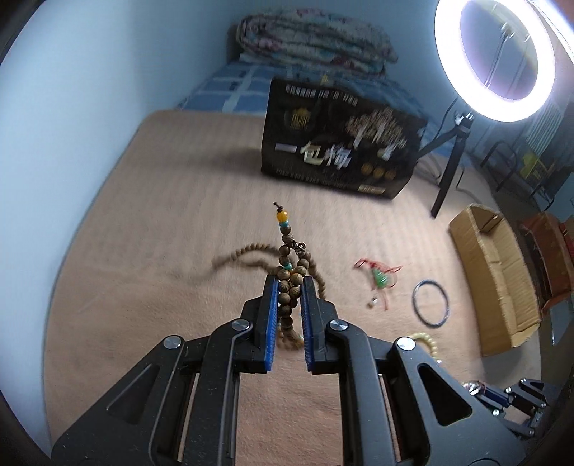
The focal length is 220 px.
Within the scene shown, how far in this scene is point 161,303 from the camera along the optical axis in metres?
0.199

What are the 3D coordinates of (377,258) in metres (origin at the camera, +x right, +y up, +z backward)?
(0.120, -0.043, -0.276)

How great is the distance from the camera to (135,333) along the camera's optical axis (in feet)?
0.565

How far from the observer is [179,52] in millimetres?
395

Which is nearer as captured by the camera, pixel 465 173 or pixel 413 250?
pixel 413 250

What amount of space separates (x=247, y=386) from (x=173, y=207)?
238mm

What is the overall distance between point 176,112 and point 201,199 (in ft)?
0.921

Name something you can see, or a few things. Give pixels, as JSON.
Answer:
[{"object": "tripod", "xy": [497, 54]}]

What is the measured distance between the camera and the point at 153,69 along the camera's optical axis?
324 millimetres

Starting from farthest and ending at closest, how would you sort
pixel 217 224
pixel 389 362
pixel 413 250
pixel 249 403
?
pixel 413 250, pixel 217 224, pixel 249 403, pixel 389 362

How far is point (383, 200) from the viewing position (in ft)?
1.138

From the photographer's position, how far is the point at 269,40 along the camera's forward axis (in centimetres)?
69.4

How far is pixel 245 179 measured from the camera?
322 mm

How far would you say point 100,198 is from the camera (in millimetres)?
256

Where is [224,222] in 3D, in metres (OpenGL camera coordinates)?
(-0.080, 0.006, -0.272)

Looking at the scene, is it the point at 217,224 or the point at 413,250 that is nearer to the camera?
the point at 217,224

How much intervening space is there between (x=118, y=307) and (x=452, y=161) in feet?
1.780

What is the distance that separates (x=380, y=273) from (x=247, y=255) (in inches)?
6.59
